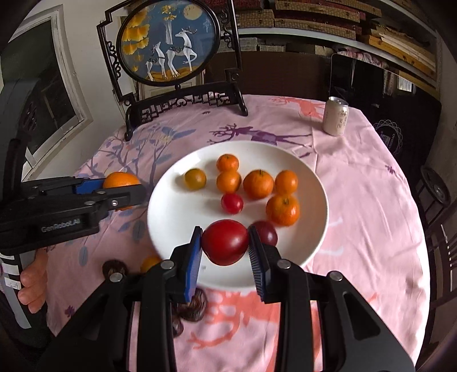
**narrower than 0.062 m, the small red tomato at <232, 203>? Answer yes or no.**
yes

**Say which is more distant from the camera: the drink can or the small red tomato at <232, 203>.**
the drink can

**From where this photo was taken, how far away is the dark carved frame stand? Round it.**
around 0.50 m

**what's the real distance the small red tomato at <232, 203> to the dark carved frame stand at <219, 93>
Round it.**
around 0.42 m

